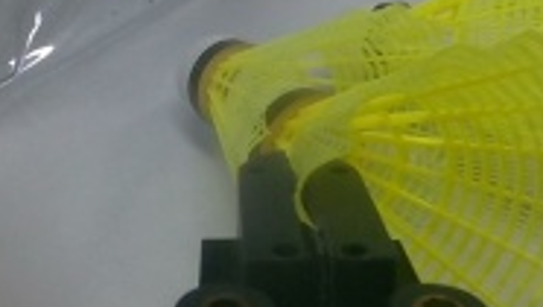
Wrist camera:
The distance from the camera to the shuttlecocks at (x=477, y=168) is 0.147 m.
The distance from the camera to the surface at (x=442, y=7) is 0.174 m.
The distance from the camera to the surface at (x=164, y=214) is 0.178 m.
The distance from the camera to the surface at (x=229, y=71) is 0.172 m.
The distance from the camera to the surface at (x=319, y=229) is 0.086 m.
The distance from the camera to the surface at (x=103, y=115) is 0.207 m.
